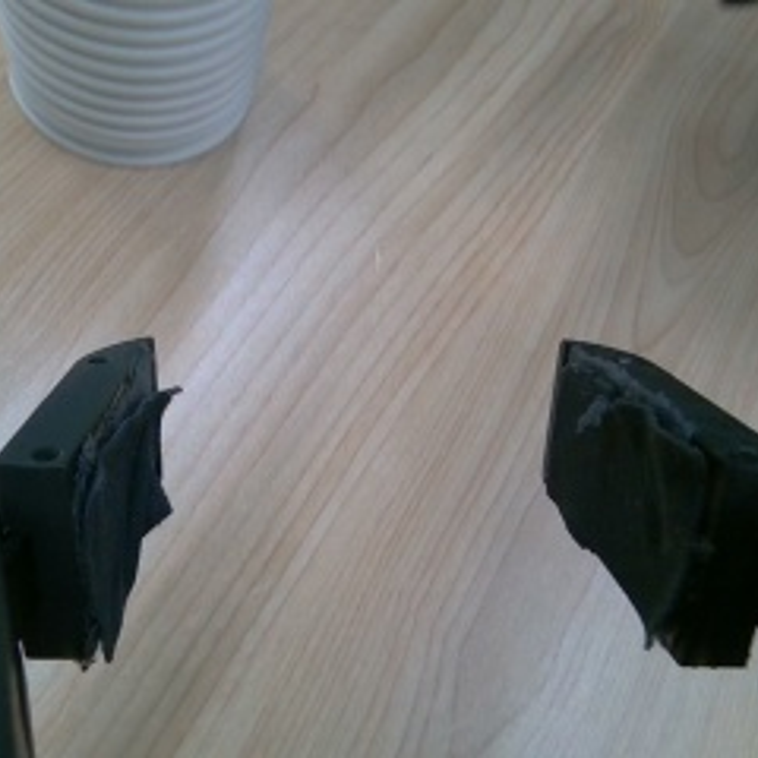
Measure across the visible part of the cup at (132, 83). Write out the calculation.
True size ≈ 6.7 cm
Endpoints: (11, 83), (254, 83)
Size in the image = 254 - 11 = 243 px
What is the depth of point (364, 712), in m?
0.151
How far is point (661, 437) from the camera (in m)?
0.076
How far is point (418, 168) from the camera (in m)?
0.217
